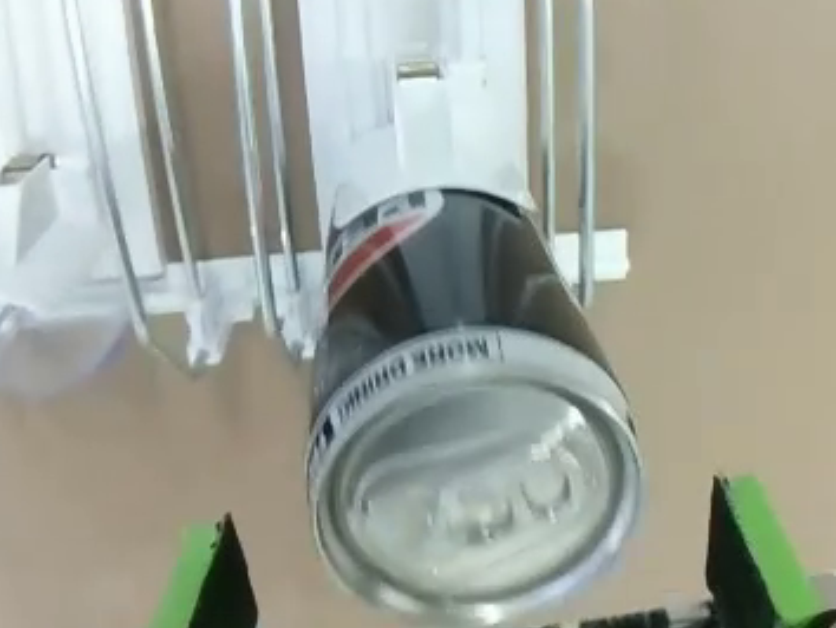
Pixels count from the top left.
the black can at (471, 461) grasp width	5 cm.
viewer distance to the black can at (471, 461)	13 cm.
